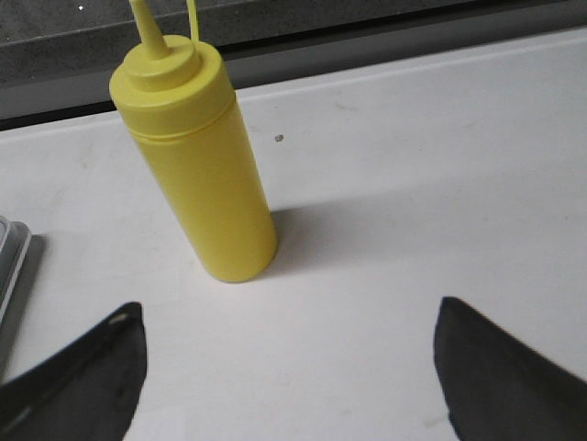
To bring the tool in line with the seasoning bottle, nudge it left.
The side-to-side move that centers the gripper on the scale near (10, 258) is 0.22 m left.
